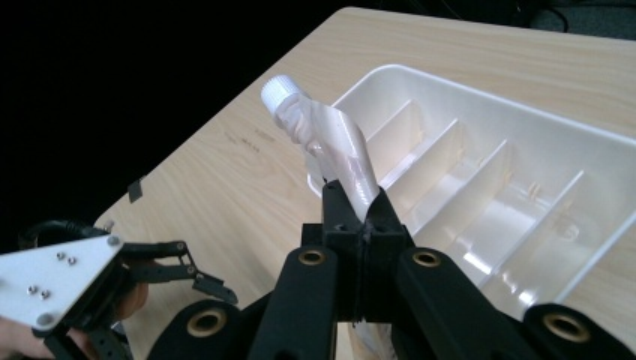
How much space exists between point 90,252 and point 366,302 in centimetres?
19.8

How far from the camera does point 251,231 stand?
385 mm

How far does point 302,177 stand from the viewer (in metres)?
0.405

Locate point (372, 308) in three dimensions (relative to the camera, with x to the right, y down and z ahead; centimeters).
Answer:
(1.3, 3.1, 7.9)

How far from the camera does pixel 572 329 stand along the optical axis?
55 mm

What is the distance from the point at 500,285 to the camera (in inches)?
9.28

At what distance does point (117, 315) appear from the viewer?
0.879 ft

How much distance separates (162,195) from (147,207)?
0.028 m

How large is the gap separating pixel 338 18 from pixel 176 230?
18.51 inches

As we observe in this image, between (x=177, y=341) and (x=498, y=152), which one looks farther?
(x=498, y=152)

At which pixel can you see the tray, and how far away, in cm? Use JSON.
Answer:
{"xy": [419, 75], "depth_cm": 29.7}

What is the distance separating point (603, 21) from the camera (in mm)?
1204

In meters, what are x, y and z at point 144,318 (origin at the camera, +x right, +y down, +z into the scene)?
(-0.196, 0.158, 0.368)

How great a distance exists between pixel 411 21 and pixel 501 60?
0.585 feet

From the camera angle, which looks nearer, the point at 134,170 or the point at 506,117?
the point at 506,117

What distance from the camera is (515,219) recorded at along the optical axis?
278 mm

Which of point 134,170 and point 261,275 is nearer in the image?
point 261,275

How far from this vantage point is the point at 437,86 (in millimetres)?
287
